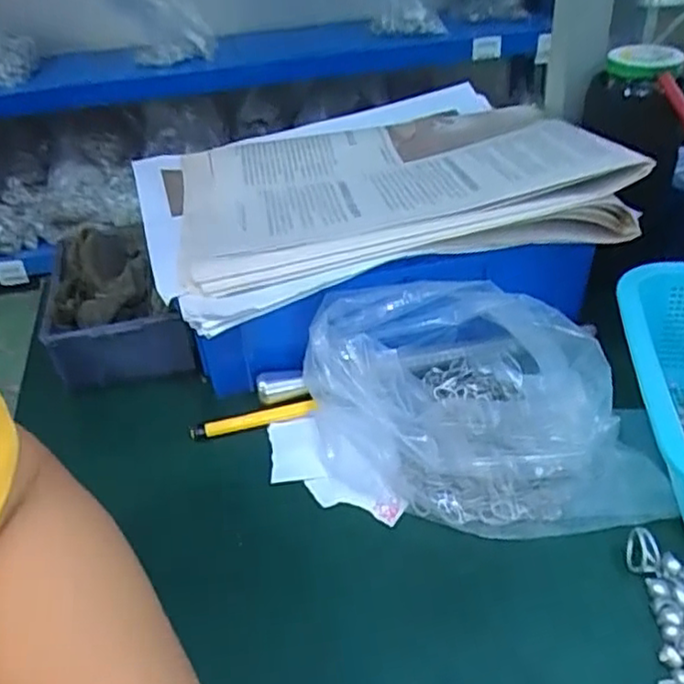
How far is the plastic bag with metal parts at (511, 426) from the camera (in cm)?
37.9
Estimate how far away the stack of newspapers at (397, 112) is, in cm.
47.7
